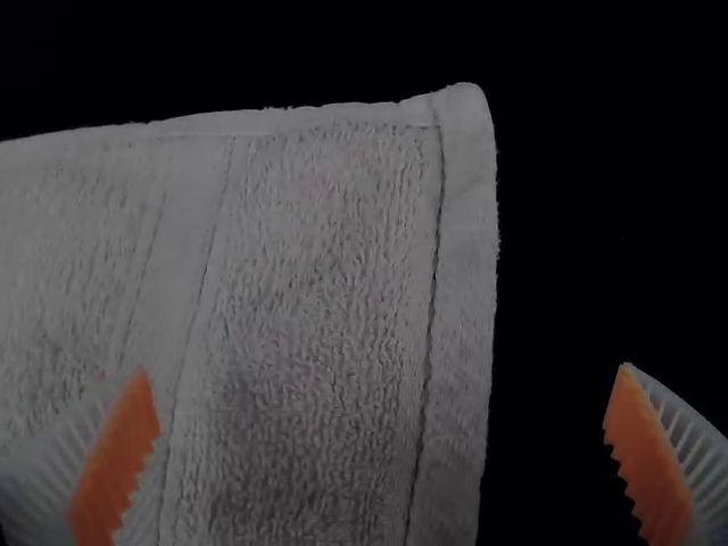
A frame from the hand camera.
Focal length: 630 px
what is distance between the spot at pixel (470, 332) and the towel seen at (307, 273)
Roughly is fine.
39 millimeters.

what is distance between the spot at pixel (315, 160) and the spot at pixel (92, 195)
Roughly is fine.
67 millimeters.

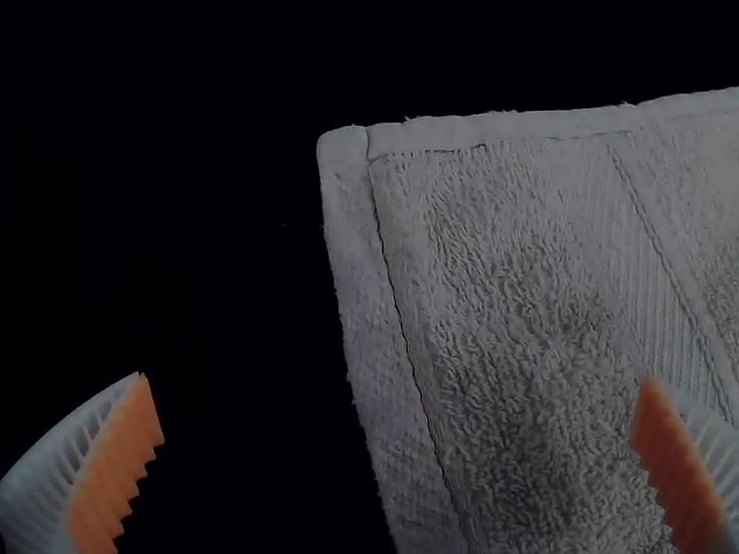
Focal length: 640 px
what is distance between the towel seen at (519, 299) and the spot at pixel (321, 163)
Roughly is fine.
60 millimeters.

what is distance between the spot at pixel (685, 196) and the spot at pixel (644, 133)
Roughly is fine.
24 millimeters.

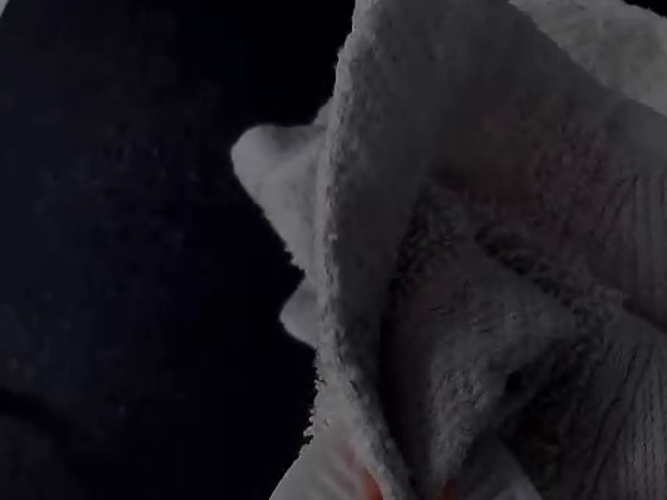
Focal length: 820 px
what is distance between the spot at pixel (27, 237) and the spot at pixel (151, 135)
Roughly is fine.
101 millimeters.

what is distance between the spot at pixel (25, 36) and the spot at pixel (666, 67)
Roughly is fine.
380 millimeters.

